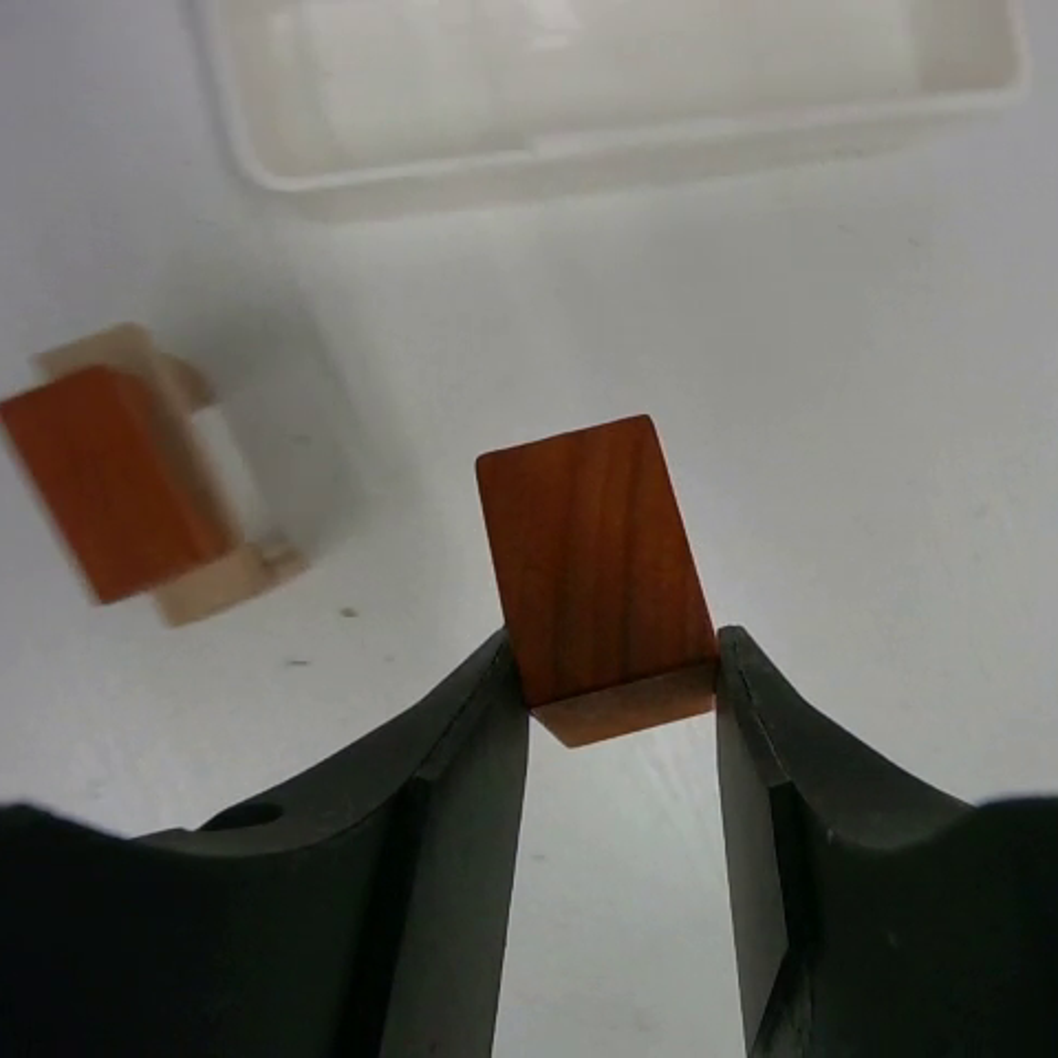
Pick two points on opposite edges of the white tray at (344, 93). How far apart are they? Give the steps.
Real size: about 28.6 cm
Opposite edges: (221, 95), (1019, 95)
Size in the image = 1019 - 221 = 798 px
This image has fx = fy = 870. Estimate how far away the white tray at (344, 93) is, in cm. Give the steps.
Depth = focal length * real size / size in the image = 870 * 28.6 / 798 = 31.2 cm
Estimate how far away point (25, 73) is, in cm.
31.0
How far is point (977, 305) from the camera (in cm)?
40.1
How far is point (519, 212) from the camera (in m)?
0.352
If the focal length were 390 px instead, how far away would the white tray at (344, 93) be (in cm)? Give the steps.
Depth = focal length * real size / size in the image = 390 * 28.6 / 798 = 14.0 cm
